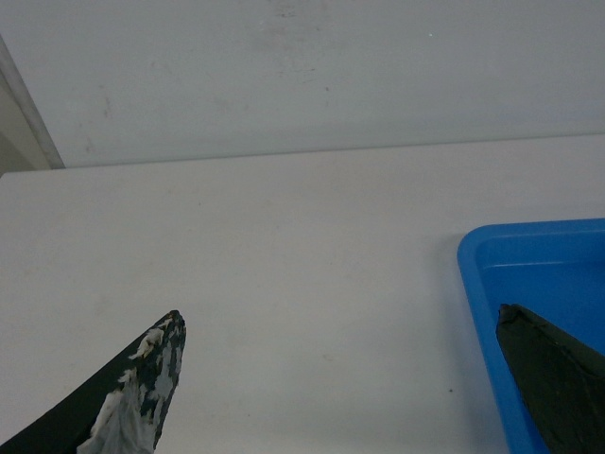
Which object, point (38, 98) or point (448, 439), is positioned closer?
point (448, 439)

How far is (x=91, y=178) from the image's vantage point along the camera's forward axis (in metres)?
0.473

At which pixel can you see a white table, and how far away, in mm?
[285, 237], 375 mm

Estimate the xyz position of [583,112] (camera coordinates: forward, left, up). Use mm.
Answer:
(435, -314, 145)

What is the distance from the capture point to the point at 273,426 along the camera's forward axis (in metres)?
0.267

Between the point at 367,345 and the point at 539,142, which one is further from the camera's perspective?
the point at 539,142

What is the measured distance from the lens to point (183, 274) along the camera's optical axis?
1.182 feet

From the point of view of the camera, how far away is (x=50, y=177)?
1.586ft

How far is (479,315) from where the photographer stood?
0.879 feet

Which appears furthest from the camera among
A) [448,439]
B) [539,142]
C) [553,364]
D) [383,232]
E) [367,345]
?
[539,142]

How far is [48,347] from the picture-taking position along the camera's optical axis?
1.074 feet

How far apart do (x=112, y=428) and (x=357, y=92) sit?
0.429m

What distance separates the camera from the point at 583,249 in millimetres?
309

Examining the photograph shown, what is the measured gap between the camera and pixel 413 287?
0.321 meters

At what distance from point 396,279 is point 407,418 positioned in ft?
0.367

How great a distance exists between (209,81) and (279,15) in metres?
0.108

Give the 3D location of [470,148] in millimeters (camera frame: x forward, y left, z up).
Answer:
(428, -180, 101)

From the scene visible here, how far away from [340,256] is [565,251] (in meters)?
0.186
